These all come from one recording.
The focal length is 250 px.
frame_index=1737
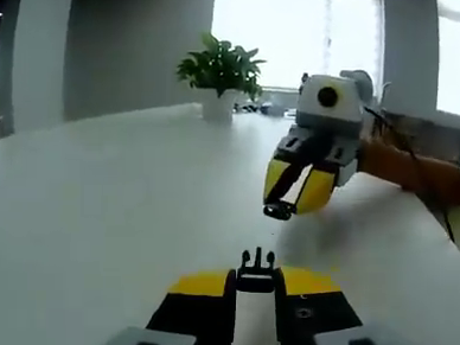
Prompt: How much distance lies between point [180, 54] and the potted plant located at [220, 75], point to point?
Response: 5.7 feet

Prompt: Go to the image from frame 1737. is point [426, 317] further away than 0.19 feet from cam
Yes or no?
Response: yes

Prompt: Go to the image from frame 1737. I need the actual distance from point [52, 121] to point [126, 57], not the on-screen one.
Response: 3.7 feet

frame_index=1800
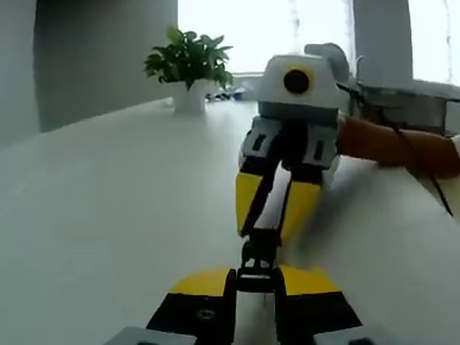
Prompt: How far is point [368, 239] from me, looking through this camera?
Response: 0.6 feet

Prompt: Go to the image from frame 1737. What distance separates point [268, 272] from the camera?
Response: 0.4 feet

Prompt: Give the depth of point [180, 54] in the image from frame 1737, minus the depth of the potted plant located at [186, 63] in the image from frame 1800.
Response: 4.9 feet

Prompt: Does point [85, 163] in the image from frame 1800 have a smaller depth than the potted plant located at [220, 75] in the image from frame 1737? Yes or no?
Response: yes

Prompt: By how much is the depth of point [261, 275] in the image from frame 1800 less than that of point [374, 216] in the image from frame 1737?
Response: 0.5 feet

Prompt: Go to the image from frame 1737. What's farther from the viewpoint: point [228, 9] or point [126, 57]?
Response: point [126, 57]

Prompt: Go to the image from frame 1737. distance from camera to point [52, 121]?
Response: 7.3 feet

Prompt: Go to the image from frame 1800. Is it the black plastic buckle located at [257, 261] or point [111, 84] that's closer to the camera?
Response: the black plastic buckle located at [257, 261]

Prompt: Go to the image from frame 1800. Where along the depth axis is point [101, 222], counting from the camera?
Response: 0.8 feet

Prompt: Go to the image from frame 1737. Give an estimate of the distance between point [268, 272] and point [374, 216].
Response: 0.7 feet

